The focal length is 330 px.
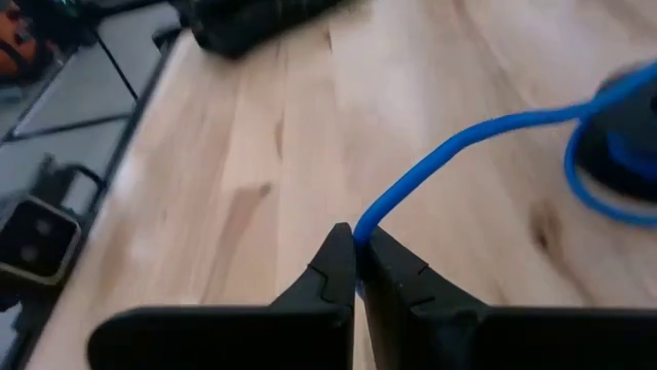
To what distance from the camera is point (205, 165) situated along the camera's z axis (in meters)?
0.254

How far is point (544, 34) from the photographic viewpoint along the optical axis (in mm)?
263

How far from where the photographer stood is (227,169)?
0.247 m

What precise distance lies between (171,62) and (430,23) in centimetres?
28.2

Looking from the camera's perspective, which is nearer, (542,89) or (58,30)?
(542,89)

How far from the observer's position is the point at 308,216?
0.205m

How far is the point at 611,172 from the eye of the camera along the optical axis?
168mm

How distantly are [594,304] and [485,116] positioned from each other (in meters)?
0.127

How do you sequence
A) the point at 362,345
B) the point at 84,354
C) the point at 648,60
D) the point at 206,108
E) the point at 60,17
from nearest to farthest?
the point at 362,345, the point at 84,354, the point at 648,60, the point at 206,108, the point at 60,17

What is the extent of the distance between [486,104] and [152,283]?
0.811 feet

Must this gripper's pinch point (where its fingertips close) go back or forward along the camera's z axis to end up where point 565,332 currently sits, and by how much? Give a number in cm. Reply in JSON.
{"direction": "back", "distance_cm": 7.5}

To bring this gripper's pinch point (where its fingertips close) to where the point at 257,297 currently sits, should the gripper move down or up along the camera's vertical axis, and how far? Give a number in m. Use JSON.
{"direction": "down", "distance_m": 0.043}

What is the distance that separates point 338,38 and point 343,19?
0.039 metres

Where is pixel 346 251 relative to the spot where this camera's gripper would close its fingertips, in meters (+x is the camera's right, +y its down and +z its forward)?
(-0.006, -0.002, -0.028)

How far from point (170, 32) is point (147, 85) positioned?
0.106m

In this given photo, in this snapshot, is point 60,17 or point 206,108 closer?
point 206,108

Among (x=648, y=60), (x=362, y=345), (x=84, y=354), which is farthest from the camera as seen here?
(x=648, y=60)

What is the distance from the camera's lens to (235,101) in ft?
0.983

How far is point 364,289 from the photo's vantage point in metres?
0.093

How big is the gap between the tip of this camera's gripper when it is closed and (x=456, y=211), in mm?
98

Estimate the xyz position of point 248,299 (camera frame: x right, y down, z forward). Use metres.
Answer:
(-0.042, 0.063, 0.180)

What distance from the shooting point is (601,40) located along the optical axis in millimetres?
244

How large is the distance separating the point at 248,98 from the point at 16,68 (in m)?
2.975

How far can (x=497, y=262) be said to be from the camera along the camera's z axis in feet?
0.535

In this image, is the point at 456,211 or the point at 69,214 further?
the point at 69,214

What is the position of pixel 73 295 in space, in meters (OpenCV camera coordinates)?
(-0.159, 0.070, 0.207)

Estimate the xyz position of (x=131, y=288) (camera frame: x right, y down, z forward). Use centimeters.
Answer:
(-11.9, 6.4, 20.0)
